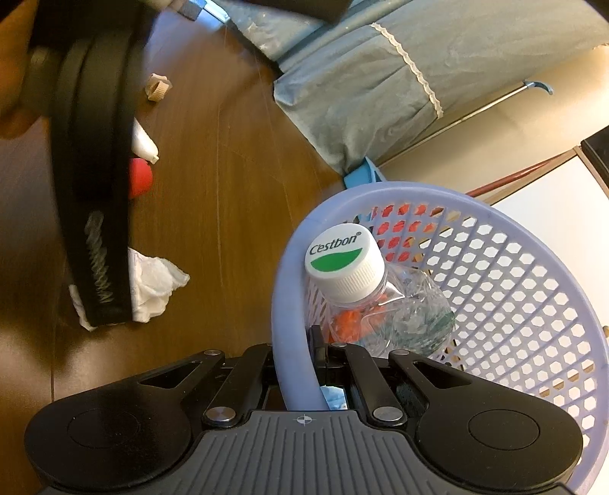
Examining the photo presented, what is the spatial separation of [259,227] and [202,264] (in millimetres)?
118

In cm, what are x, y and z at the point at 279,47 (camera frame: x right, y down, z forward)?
(-7.3, -72.6, 73.5)

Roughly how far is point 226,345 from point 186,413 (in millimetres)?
181

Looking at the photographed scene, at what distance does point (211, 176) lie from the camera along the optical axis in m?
0.316

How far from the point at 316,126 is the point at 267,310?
0.616m

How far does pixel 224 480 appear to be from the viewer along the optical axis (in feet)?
0.123

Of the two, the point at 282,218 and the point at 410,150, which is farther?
the point at 410,150

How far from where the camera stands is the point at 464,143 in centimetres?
78.7

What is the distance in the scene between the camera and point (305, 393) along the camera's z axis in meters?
0.084

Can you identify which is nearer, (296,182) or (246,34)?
(296,182)

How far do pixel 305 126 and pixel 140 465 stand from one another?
0.811 m

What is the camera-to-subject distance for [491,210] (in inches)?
7.52

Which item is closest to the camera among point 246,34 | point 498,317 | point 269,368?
point 269,368

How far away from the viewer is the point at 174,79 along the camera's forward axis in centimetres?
33.3

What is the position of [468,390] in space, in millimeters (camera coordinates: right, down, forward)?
(42, 31, 59)

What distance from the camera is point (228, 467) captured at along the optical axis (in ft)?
0.133

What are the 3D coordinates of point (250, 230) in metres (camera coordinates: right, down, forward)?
(-0.061, -0.045, 0.335)

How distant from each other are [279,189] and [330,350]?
0.386 metres

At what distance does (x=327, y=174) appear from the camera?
728 mm

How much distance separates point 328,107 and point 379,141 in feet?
0.569

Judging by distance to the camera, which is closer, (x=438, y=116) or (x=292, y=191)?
(x=292, y=191)

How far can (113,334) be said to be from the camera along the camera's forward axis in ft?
0.508

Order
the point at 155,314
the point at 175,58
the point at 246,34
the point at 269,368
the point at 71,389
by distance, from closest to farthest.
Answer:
the point at 269,368 < the point at 71,389 < the point at 155,314 < the point at 175,58 < the point at 246,34
